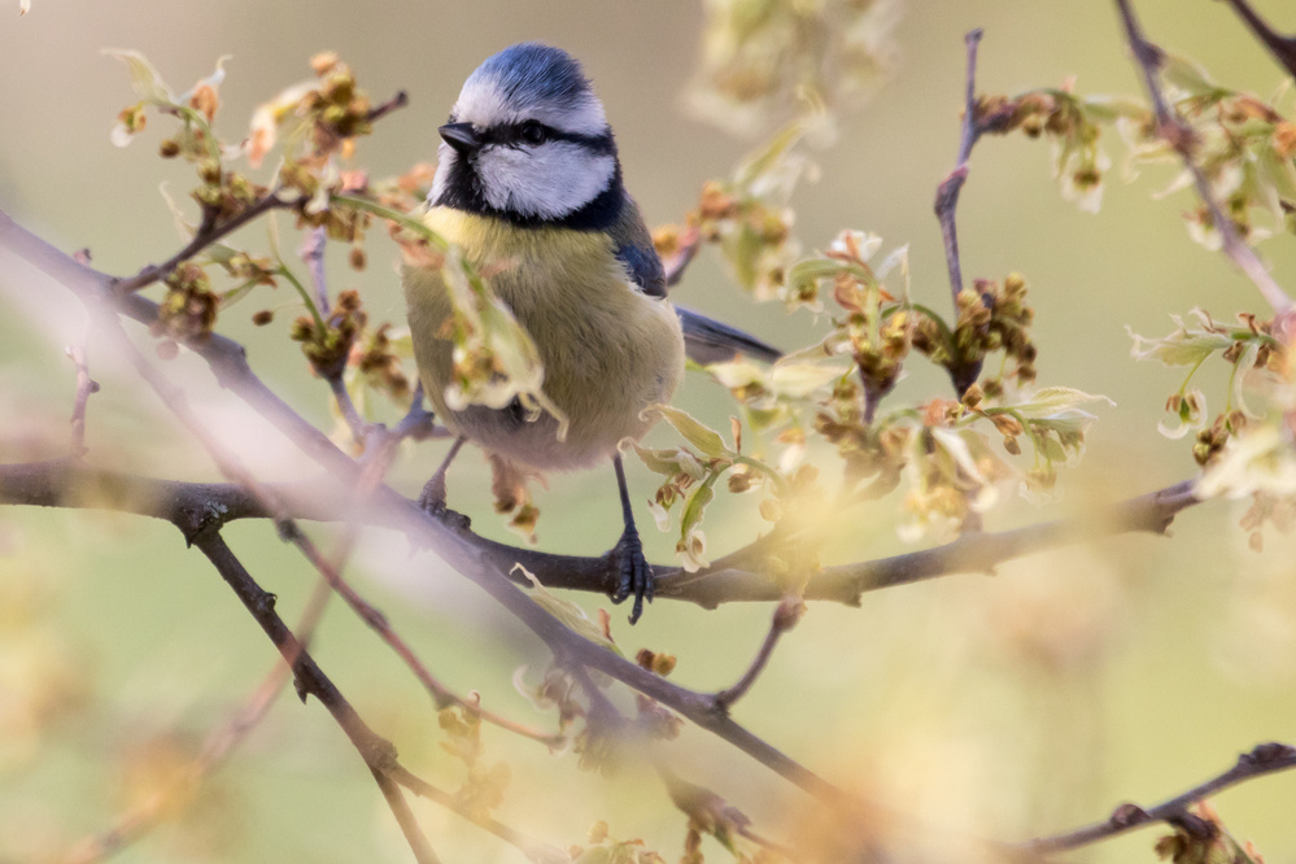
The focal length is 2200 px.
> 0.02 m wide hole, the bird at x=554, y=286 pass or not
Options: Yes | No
No
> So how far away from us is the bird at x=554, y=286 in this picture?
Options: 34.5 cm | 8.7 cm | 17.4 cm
34.5 cm
